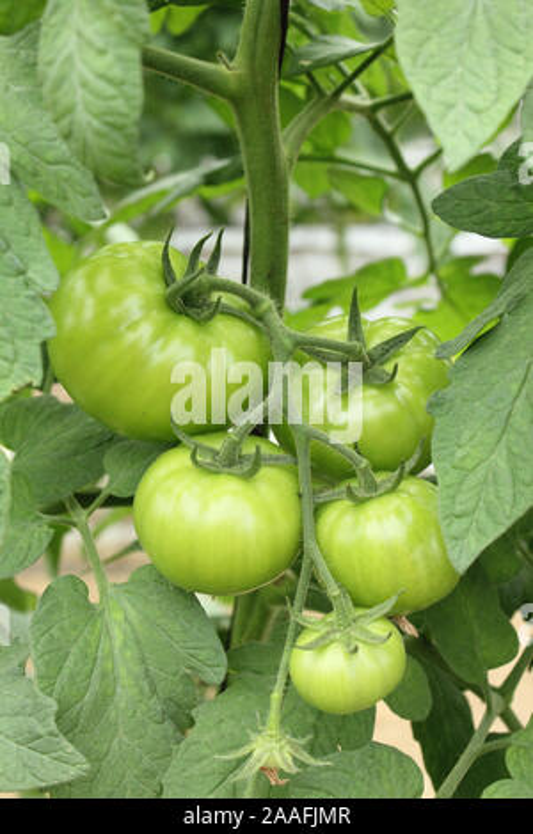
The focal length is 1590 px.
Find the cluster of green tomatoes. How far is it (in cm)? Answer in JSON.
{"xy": [263, 497], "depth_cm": 57.2}
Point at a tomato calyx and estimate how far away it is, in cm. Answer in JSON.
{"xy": [230, 455], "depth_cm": 57.8}
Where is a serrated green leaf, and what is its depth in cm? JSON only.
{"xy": [123, 676], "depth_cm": 60.4}
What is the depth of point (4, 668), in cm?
59.9
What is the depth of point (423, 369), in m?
0.621
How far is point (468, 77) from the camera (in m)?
0.470
